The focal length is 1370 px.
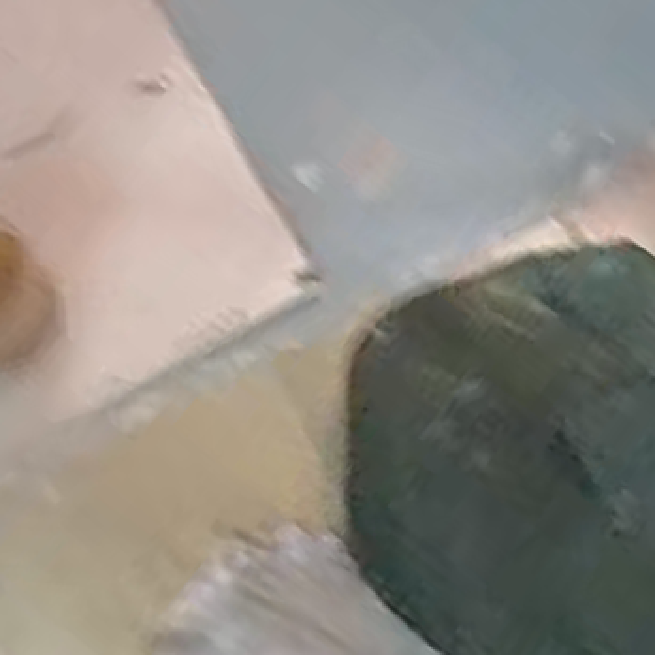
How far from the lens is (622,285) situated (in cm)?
65.1

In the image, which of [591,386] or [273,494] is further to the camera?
[273,494]

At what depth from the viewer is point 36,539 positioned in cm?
80.0

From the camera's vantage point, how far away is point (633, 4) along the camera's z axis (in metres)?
0.895

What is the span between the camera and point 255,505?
2.605 feet

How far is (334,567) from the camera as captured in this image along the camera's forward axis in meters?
0.767

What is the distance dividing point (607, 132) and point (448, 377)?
31.5cm

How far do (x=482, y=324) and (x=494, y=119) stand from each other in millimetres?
299

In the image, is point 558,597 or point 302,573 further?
point 302,573

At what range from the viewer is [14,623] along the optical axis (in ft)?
2.580

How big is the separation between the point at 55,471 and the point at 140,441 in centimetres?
5.0

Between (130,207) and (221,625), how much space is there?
10.43 inches

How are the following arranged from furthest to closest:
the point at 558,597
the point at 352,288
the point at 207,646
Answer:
the point at 352,288 > the point at 207,646 > the point at 558,597

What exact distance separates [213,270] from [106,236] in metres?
0.071

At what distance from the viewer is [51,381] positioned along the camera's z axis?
818 millimetres

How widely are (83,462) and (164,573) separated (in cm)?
8.1

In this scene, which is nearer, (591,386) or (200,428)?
(591,386)

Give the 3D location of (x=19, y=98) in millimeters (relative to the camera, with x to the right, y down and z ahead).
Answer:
(-198, -148, 886)

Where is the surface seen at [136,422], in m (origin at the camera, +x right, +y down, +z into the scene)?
(-0.110, 0.054, 0.812)

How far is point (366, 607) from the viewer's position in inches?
29.94

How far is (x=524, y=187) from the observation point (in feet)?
2.879

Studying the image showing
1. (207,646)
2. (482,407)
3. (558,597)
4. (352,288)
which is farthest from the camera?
(352,288)

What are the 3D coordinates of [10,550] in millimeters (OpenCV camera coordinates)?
(-177, 124, 798)
